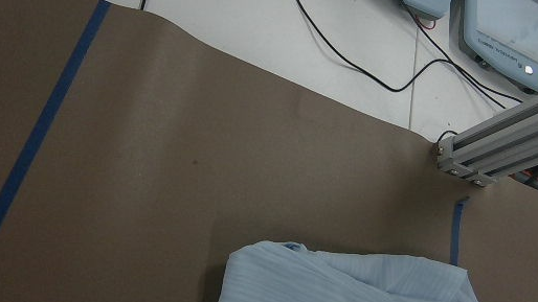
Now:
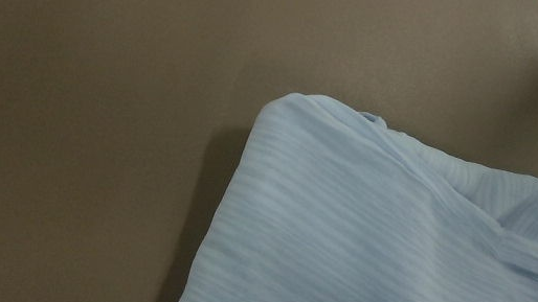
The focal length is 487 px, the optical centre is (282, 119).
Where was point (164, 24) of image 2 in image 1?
[161, 209]
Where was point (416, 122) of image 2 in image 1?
[328, 234]
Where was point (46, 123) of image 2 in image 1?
[102, 291]
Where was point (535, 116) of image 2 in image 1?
[408, 210]
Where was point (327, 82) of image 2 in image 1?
[267, 221]
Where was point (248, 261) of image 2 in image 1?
out of view
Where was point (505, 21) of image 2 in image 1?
[380, 148]
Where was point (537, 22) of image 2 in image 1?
[402, 143]
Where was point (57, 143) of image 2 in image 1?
out of view
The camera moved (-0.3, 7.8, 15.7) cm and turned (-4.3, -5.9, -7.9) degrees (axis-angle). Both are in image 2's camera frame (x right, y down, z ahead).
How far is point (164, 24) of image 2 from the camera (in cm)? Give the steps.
Match in image 1: (161, 209)
Lens distortion: small
Corrected for the turn = (161, 209) rotated by (4.3, 5.9, 7.9) degrees = (206, 157)
Parallax in y = 157 - 24 = 133 px
Pixels from centre = 157 - 119 = 38 px
Depth = (focal length * move down - pixels from centre * move ahead) / parallax = (487 * 7.8 - 38 * 15.7) / 133 = (3798.6 - 596.6) / 133 = 3202 / 133 = 24.1 cm
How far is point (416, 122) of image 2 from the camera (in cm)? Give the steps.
Match in image 1: (328, 234)
Lens distortion: small
Corrected for the turn = (328, 234) rotated by (4.3, 5.9, 7.9) degrees = (364, 206)
Parallax in y = 206 - 122 = 84 px
Pixels from centre = 206 - 119 = 87 px
Depth = (focal length * move down - pixels from centre * move ahead) / parallax = (487 * 7.8 - 87 * 15.7) / 84 = (3798.6 - 1365.9) / 84 = 2432.7 / 84 = 29.0 cm
